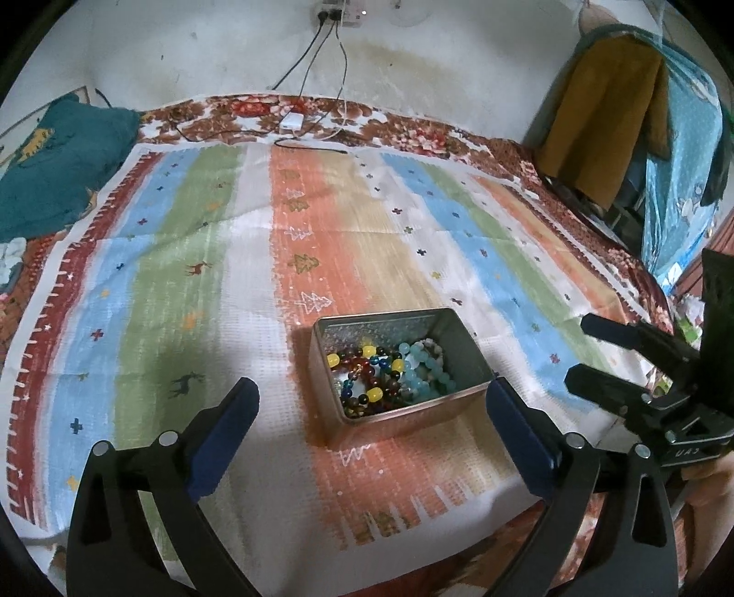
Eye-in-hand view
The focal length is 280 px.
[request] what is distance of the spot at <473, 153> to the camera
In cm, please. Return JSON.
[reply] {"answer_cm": 98.4}
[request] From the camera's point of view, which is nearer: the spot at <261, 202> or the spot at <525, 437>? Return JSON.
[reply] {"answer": "spot at <525, 437>"}
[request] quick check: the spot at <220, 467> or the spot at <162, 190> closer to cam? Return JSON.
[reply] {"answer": "spot at <220, 467>"}
